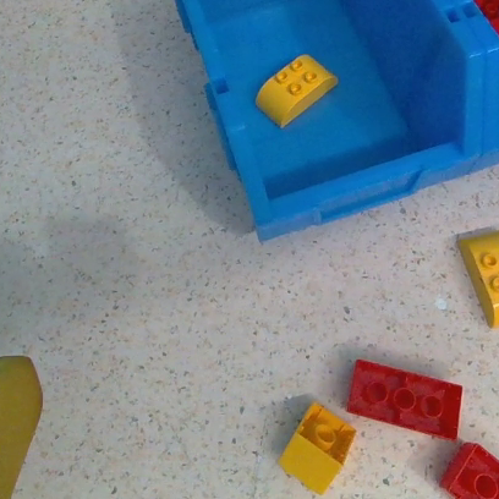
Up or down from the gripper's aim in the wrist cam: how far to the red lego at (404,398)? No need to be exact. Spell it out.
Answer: Sixteen centimetres down
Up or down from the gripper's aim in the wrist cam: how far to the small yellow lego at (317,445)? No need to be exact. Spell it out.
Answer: Eighteen centimetres down
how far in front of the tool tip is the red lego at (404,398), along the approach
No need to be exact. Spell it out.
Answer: Fourteen centimetres
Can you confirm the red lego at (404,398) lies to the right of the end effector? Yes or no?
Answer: Yes
